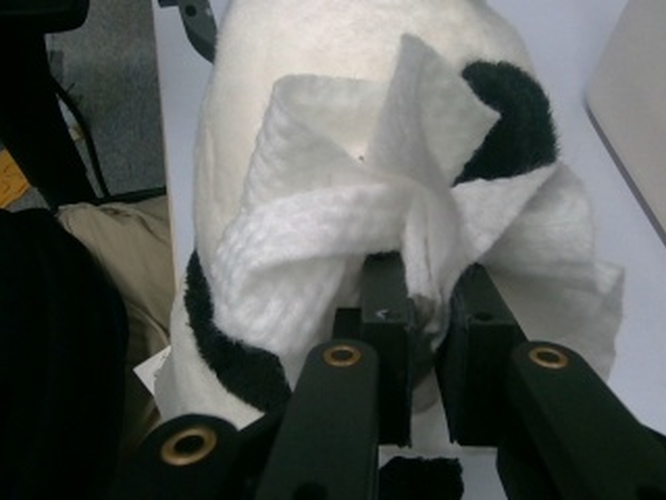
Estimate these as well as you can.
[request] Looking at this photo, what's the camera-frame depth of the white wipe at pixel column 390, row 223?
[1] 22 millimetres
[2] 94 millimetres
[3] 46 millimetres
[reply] 2
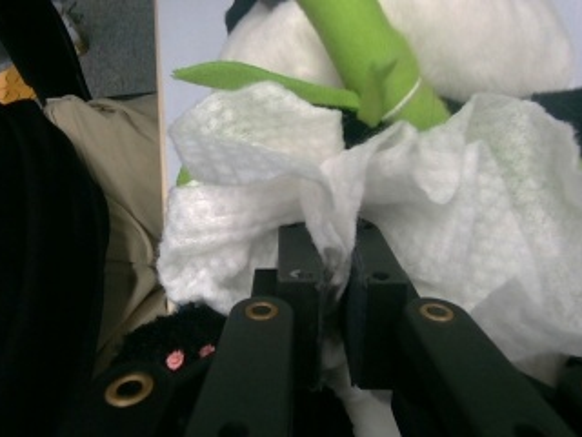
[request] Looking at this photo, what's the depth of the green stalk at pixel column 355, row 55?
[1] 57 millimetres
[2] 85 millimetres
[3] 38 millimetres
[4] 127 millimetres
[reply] 4
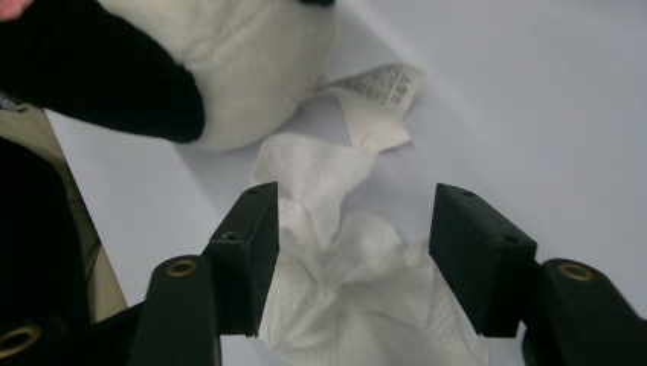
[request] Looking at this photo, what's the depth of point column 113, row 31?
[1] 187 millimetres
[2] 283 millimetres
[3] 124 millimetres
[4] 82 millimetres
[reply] 3
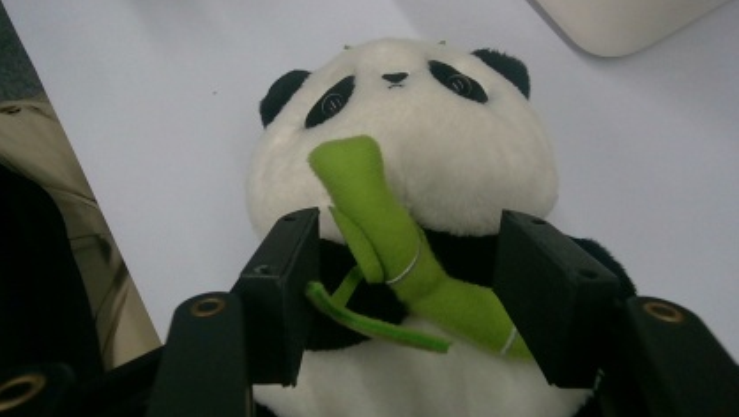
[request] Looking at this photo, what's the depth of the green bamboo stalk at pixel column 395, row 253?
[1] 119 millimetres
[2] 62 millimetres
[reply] 1
